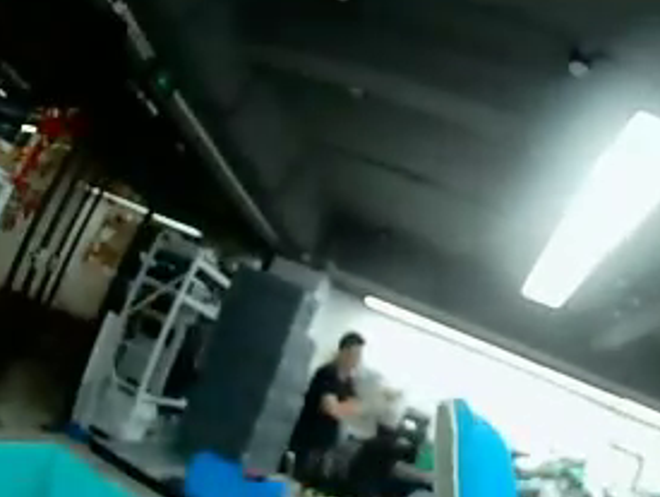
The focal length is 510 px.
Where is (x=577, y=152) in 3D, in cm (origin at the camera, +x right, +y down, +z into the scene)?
(126.4, -56.0, 245.5)

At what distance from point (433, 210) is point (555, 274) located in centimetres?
142.9

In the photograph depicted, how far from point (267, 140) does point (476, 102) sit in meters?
1.82

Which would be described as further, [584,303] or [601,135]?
[584,303]

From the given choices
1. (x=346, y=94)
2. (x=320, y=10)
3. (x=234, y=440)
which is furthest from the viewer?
(x=346, y=94)

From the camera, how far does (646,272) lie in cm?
294.1

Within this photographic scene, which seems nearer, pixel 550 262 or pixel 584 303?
pixel 550 262

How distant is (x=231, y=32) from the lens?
3026mm

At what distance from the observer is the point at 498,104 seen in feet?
8.21

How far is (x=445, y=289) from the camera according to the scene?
455.4 centimetres

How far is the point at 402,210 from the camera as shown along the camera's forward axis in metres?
4.06

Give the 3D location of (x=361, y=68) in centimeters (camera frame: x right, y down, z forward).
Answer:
(12.0, -103.9, 281.8)

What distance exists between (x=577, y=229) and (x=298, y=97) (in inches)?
81.95

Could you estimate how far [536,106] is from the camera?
2.36 m

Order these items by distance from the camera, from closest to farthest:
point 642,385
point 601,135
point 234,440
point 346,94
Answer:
point 234,440
point 601,135
point 346,94
point 642,385

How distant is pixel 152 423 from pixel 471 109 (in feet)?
10.67

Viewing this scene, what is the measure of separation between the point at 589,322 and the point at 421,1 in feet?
10.15

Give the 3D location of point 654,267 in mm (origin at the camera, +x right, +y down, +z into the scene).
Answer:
(2105, 53, 2864)

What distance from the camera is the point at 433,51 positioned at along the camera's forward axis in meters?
2.43

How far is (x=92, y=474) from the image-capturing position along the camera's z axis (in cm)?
74.0

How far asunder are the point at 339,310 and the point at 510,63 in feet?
10.47

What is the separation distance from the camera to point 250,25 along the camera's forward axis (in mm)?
2927

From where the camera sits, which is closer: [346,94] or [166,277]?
[346,94]
